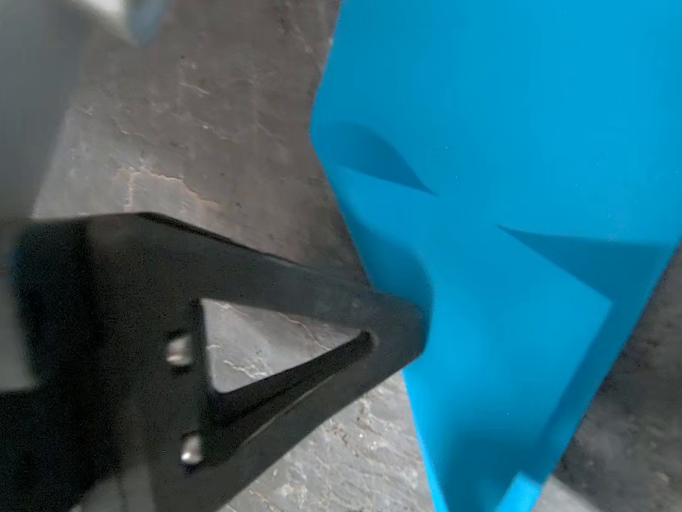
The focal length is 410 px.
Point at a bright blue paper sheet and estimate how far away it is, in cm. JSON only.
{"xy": [549, 76], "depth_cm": 9.0}
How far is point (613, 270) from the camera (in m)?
0.089
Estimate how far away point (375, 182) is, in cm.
11.9
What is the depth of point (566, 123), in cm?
9.0
